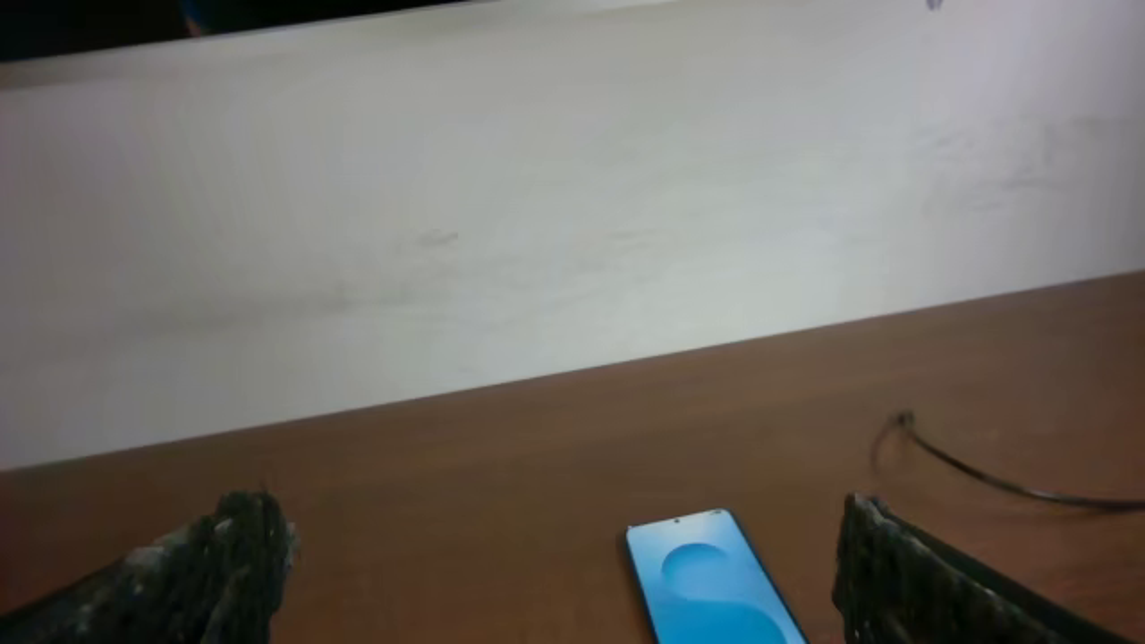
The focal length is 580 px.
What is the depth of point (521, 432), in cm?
55.1
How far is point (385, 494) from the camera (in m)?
0.49
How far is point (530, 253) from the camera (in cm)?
61.1
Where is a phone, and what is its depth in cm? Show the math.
Location: (712, 600)
Endpoints: (647, 606), (764, 571)
Span in the image = sqrt((764 - 647)^2 + (606 - 571)^2) = 122 px
Actual span ≈ 7.3 cm
Depth = focal length * actual span / span in the image = 580 * 7.3 / 122 = 34.7 cm
